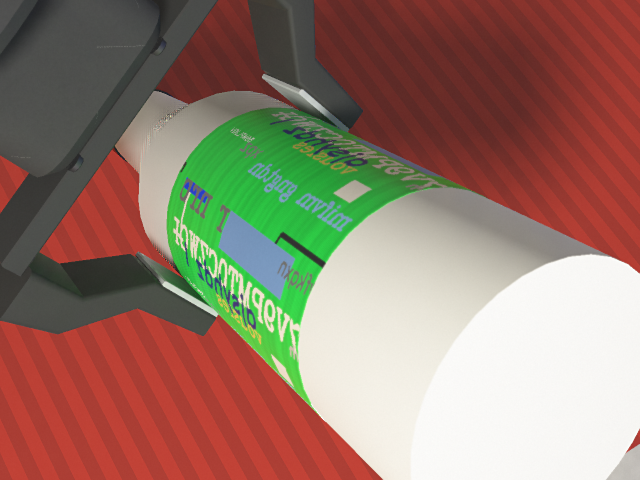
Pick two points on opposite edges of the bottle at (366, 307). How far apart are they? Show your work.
Physical size: about 5.7 cm
Edges: (317, 412), (431, 172)
Size in pixels = sqrt((431 - 317)^2 + (412 - 172)^2) = 266 px
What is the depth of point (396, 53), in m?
0.442
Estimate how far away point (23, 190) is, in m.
0.227
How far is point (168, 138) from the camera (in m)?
0.252
